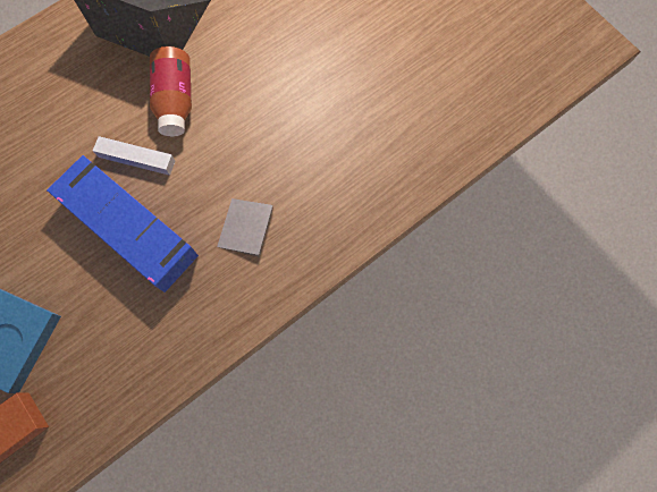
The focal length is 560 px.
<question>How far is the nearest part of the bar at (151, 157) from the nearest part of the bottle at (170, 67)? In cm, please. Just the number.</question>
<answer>2.2</answer>
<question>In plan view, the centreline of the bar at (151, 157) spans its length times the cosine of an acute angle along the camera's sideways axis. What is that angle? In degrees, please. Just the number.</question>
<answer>15</answer>
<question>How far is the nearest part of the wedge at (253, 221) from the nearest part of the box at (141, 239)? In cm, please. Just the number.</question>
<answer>2.3</answer>
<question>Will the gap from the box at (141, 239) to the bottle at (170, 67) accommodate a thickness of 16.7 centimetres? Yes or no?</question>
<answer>No.</answer>
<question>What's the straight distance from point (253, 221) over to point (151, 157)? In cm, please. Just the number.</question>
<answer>14.3</answer>
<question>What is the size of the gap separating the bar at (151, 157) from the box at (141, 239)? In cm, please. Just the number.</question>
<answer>1.5</answer>
